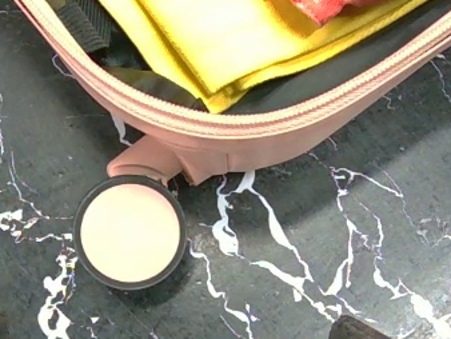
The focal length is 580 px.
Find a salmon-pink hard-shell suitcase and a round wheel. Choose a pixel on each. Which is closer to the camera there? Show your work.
Salmon-pink hard-shell suitcase: pixel (199, 144), depth: about 22.1 cm
Round wheel: pixel (128, 216), depth: about 26.9 cm
Compare the depths: 22.1 < 26.9
Closer to the camera: salmon-pink hard-shell suitcase
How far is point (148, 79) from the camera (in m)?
0.257
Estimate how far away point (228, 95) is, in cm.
30.2
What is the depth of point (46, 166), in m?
0.331
